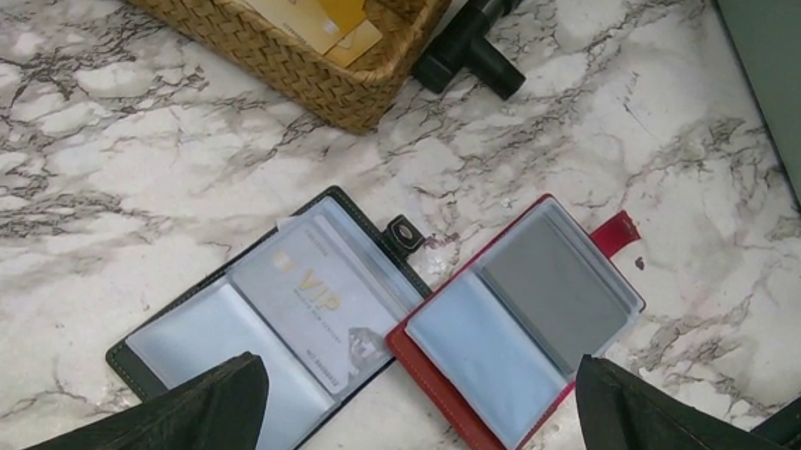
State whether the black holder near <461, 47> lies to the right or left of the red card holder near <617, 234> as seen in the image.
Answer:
left
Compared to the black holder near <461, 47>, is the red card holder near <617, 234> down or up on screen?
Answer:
down
